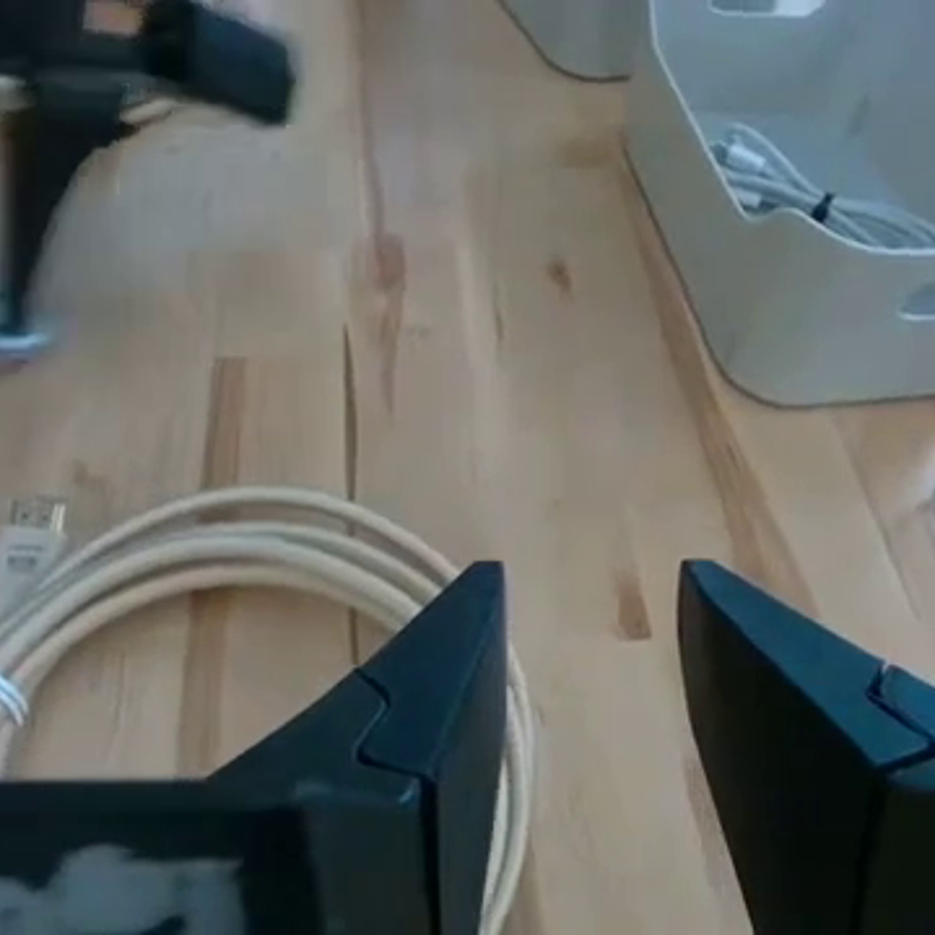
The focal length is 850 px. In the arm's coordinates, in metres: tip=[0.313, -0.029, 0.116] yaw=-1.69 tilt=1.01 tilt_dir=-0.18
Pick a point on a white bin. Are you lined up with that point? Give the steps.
White bin: pixel (889, 89)
Where the gripper would land, going straight down: (522, 831)
Offset right in the picture ≈ 0.165 m
Offset up in the picture ≈ 0.323 m
Picture right, in the arm's axes = (cos(yaw), sin(yaw)) = (cos(-1.69), sin(-1.69)) = (-0.119, -0.993)
Picture up, in the arm's axes = (-sin(yaw), cos(yaw)) = (0.993, -0.119)
Move = offset right × picture right + offset up × picture up = 0.165 × (-0.119, -0.993) + 0.323 × (0.993, -0.119) = (0.301, -0.202) m
Target = tip + move = (0.313, -0.029) + (0.301, -0.202) = (0.614, -0.231) m
Length of the move = √(0.301² + (-0.202)²) = 0.362 m
Lined up (within 0.02 m)? 0.362 ≥ 0.02, so no
